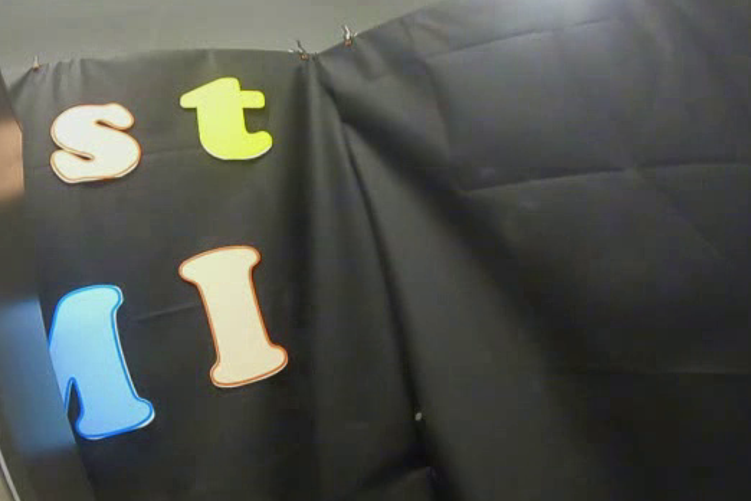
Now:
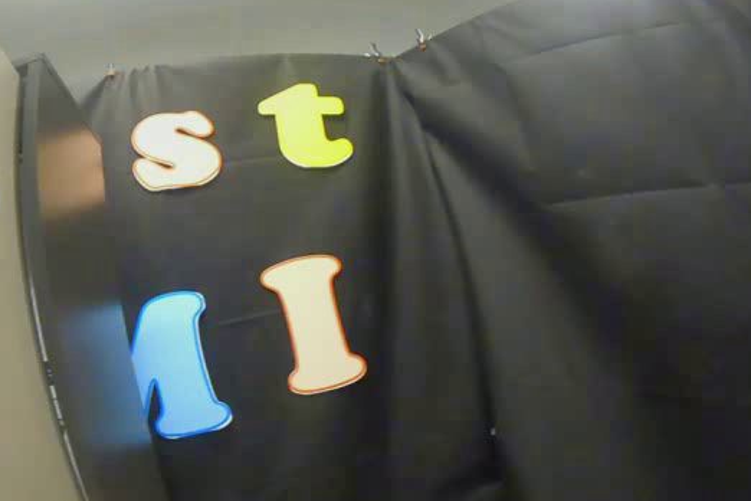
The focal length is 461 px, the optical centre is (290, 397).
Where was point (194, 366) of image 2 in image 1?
[114, 362]
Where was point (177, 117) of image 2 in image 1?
[99, 109]
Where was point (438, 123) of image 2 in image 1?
[358, 116]
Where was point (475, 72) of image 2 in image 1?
[399, 67]
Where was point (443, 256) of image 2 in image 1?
[362, 246]
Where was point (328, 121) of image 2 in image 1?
[249, 115]
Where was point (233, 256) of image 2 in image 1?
[151, 249]
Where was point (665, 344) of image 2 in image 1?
[591, 319]
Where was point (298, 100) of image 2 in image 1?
[221, 93]
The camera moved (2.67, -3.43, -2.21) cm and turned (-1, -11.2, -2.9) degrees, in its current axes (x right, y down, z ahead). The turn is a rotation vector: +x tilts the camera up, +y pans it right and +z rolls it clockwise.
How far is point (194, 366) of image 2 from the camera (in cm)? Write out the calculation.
Match in image 1: (114, 362)
Lens distortion: too large to triangulate
Depth: about 93.7 cm
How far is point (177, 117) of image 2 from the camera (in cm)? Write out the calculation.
Match in image 1: (99, 109)
Lens distortion: too large to triangulate
Depth: about 87.1 cm
